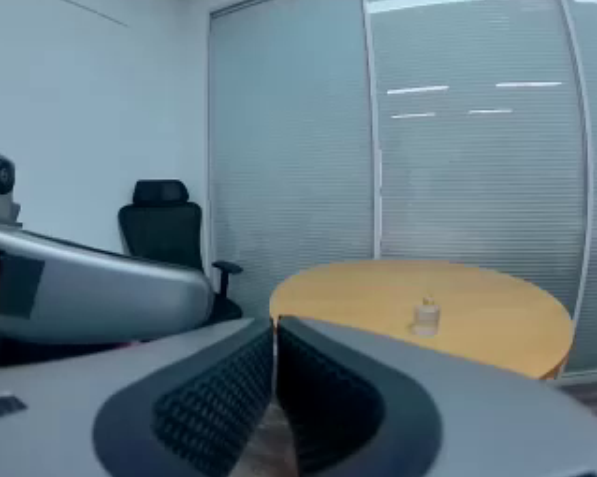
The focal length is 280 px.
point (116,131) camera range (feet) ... 4.4
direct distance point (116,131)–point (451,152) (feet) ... 5.9
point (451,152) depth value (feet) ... 4.1
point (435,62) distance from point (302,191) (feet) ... 3.2
